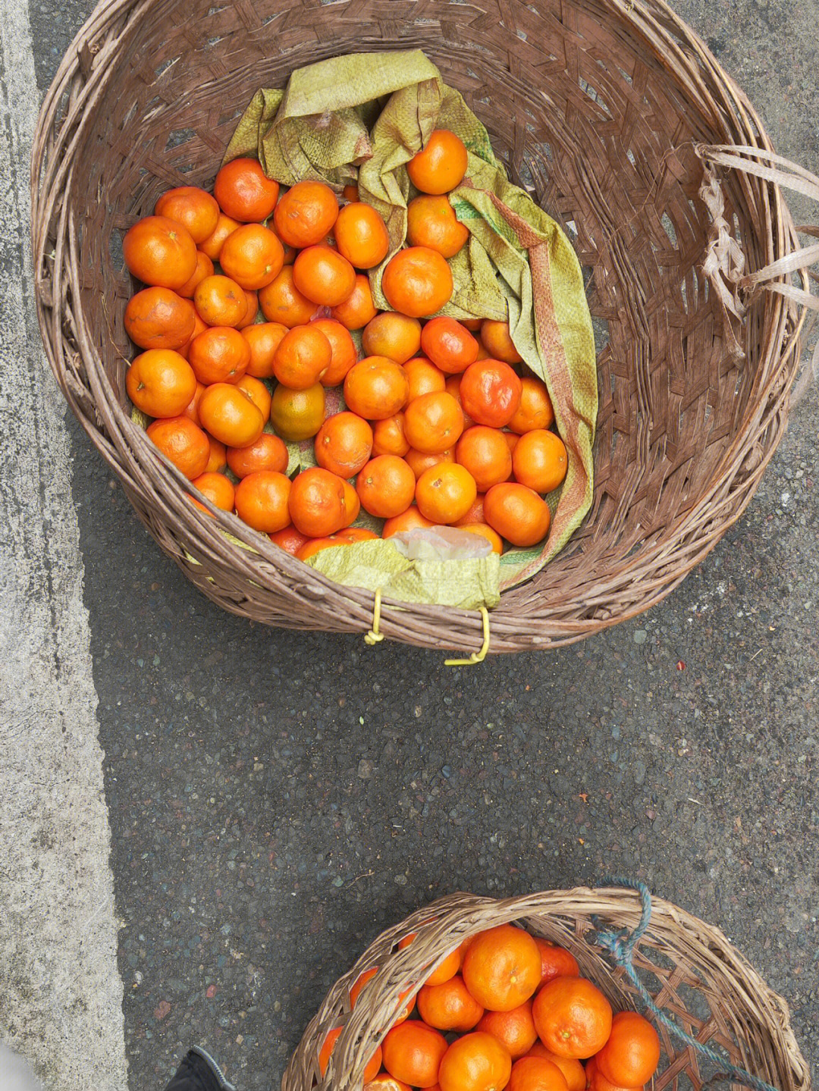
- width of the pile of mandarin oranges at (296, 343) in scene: 15.5 inches
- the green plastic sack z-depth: 46.7 inches
